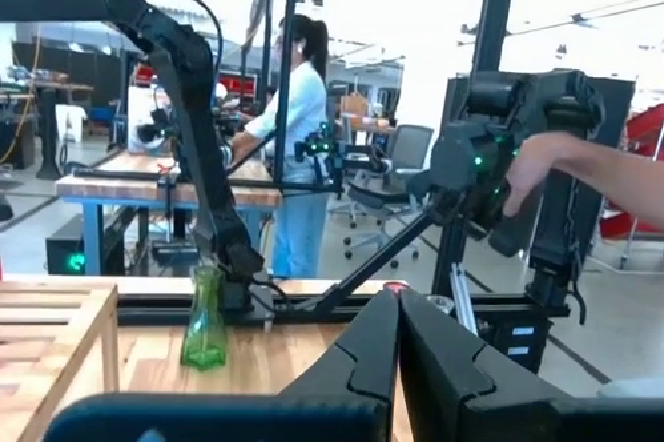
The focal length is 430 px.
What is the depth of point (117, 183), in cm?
156.4
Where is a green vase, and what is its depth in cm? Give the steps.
Pixel: (204, 346)
Edge pixels: (204, 266), (204, 370)
Size in the image = 370 - 266 = 104 px
True size ≈ 13.9 cm
Depth = focal length · true size / size in the image = 430 · 13.9 / 104 = 57.5 cm
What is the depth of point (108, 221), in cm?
174.3
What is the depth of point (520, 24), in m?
4.533
